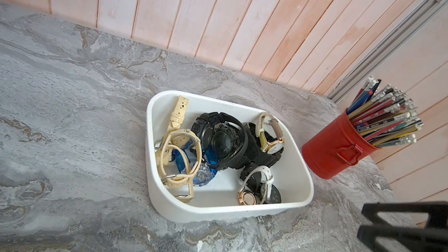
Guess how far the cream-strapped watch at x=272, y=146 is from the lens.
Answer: I'd say 32.4 centimeters.
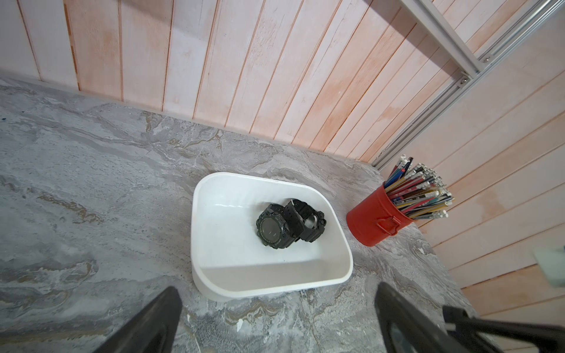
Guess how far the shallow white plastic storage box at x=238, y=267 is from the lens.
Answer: I'd say 28.3 centimeters.
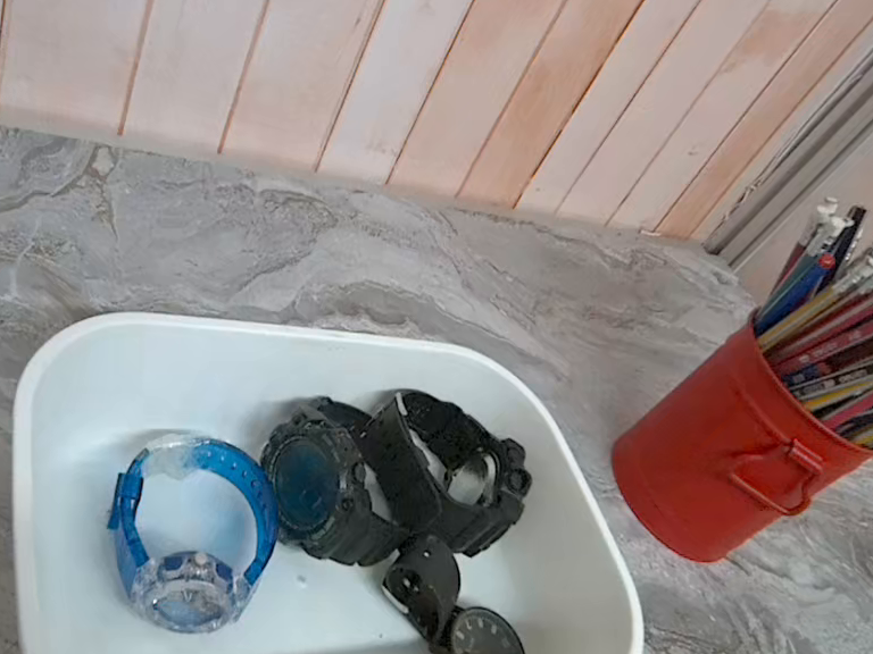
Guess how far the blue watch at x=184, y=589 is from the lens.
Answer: I'd say 27.1 centimeters.
